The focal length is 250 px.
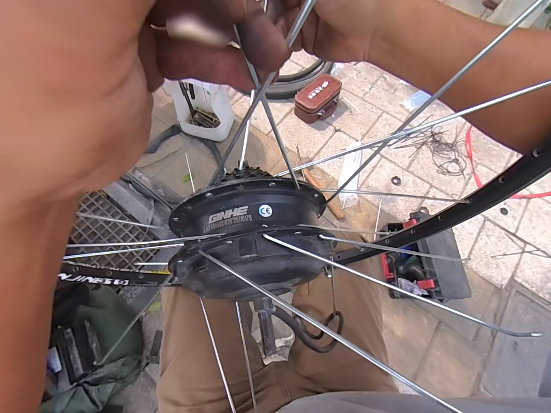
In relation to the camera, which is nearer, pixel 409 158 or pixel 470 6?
pixel 409 158

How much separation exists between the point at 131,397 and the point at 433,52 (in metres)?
1.12

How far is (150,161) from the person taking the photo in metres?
1.10

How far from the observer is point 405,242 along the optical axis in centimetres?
39.3

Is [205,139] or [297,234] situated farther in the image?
[205,139]

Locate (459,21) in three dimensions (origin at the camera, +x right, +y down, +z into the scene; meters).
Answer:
(0.160, -0.162, 0.218)

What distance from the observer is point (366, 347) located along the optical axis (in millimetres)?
433

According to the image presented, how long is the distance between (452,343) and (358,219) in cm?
53.5

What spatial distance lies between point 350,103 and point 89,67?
1.35m

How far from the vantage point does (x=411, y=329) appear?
35.55 inches

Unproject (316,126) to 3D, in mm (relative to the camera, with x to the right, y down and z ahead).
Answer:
(198, -387, 1204)

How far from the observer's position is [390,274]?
0.90 metres

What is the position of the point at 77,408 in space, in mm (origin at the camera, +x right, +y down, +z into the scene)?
(-550, 562, 693)

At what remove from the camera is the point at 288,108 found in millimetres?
1231

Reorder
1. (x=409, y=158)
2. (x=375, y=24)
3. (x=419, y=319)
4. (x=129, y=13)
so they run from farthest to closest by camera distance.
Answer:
1. (x=409, y=158)
2. (x=419, y=319)
3. (x=375, y=24)
4. (x=129, y=13)

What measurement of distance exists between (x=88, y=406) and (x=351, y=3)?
41.79 inches

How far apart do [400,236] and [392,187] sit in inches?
30.54

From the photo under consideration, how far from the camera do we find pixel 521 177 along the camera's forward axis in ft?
0.80

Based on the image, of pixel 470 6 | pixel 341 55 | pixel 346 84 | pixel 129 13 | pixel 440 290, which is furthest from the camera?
pixel 470 6

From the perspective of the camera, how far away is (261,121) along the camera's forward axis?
121.7 cm

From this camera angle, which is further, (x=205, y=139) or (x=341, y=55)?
(x=205, y=139)

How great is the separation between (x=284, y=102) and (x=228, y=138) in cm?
37.1

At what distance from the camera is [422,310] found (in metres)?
0.93
